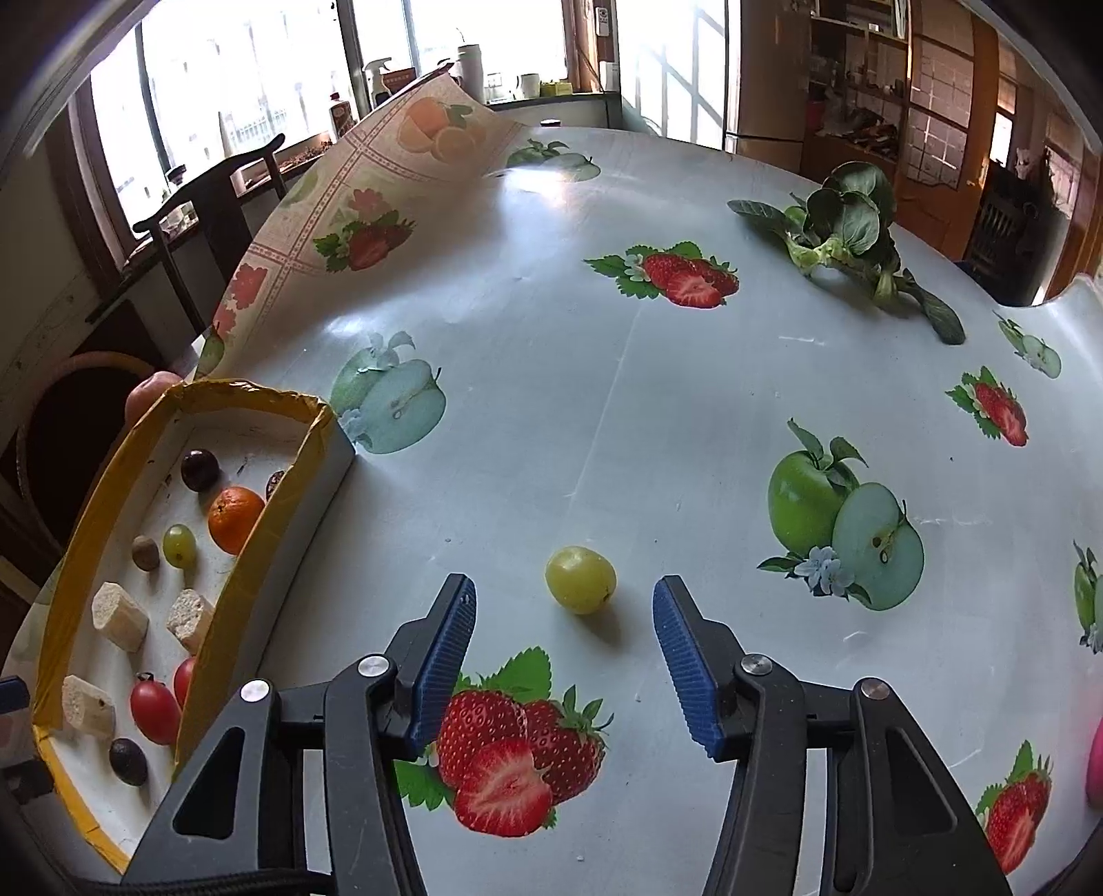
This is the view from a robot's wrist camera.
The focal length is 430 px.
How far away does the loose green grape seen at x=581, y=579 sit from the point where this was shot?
147mm

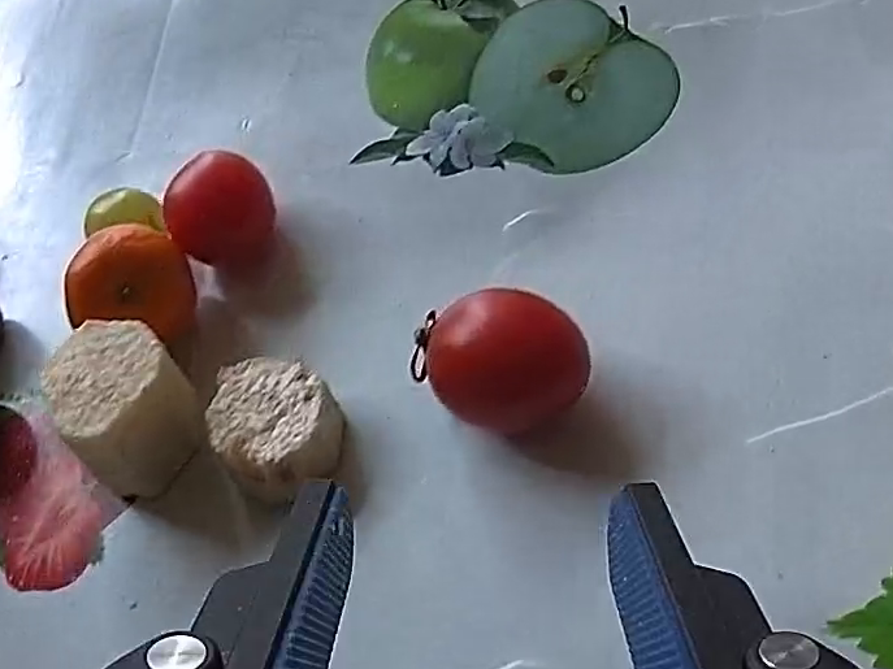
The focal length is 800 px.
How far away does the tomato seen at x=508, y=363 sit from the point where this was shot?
155mm

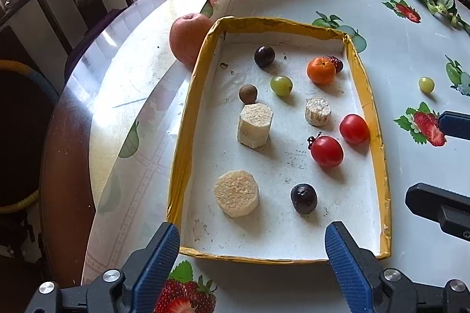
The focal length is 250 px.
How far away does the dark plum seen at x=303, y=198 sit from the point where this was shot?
211mm

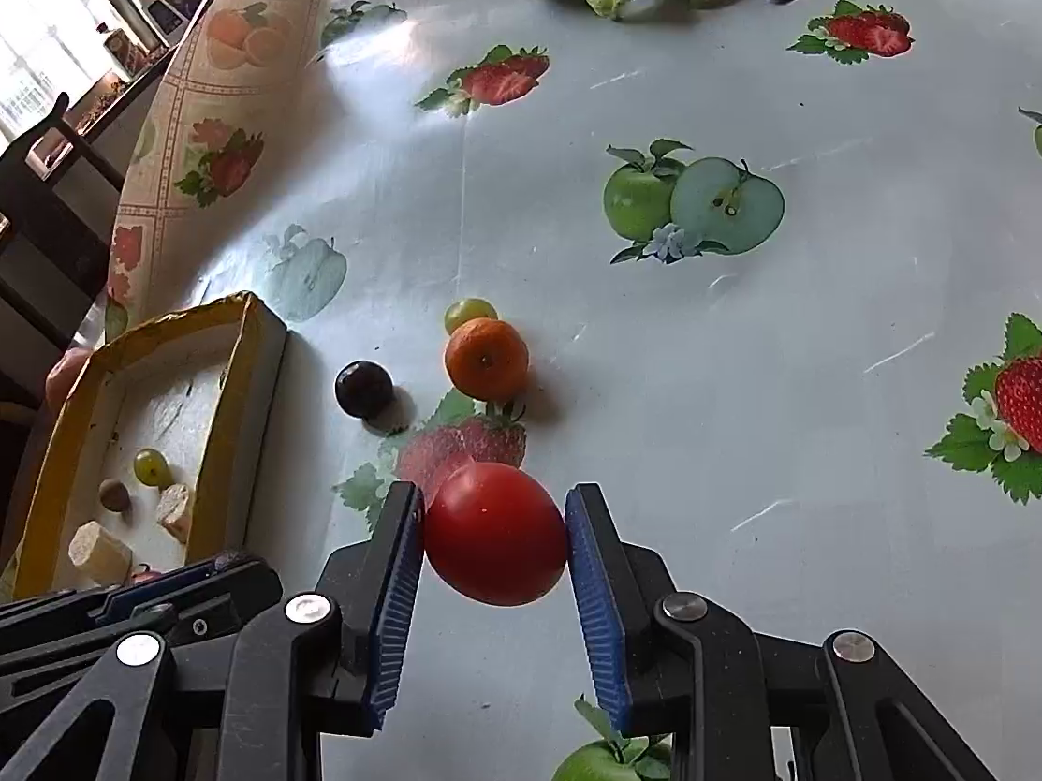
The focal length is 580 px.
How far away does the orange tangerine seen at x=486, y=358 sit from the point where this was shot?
241mm

